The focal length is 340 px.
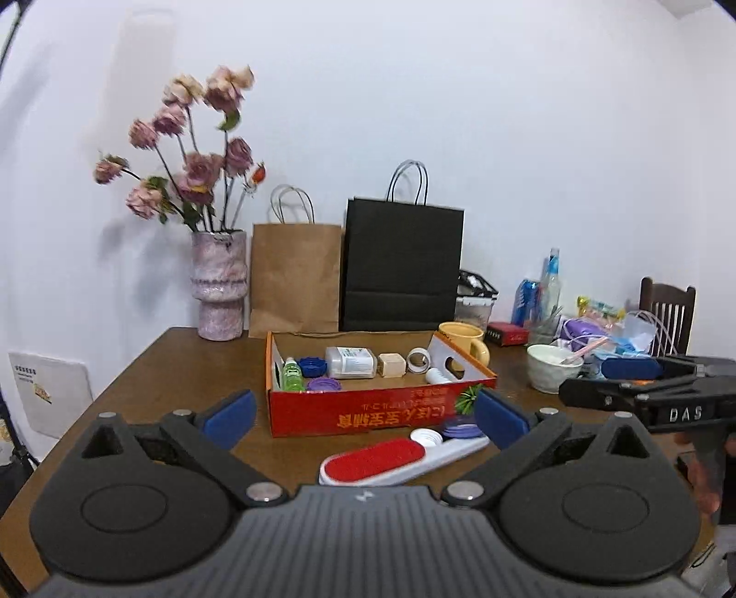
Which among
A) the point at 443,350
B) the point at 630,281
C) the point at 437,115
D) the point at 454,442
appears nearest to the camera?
the point at 454,442

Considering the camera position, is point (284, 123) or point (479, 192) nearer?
point (284, 123)

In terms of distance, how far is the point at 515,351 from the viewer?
0.810 metres

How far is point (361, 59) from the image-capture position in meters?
0.703

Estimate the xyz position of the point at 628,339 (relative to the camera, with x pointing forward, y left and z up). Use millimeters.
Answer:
(733, -714, -90)

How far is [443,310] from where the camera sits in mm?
772

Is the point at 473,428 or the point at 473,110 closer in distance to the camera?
the point at 473,428

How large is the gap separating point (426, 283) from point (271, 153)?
47.6 cm

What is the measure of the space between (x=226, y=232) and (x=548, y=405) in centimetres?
72.3

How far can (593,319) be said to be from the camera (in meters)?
0.900

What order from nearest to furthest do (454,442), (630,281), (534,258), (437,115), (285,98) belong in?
(454,442) < (285,98) < (437,115) < (534,258) < (630,281)

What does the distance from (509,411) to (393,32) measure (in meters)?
0.956

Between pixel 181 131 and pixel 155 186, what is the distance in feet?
0.407

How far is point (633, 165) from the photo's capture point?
0.877m

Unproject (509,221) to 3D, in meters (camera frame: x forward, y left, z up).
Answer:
(0.866, -0.394, 0.236)

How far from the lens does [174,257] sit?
0.761 m

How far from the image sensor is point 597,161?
33.73 inches

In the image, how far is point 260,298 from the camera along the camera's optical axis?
76.6 cm

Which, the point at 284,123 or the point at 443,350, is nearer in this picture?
the point at 443,350

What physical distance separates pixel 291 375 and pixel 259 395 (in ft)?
0.204

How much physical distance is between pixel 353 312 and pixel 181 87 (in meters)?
0.590

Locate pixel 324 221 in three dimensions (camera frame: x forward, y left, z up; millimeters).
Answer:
(798, 99, 202)

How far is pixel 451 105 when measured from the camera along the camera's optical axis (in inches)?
30.12
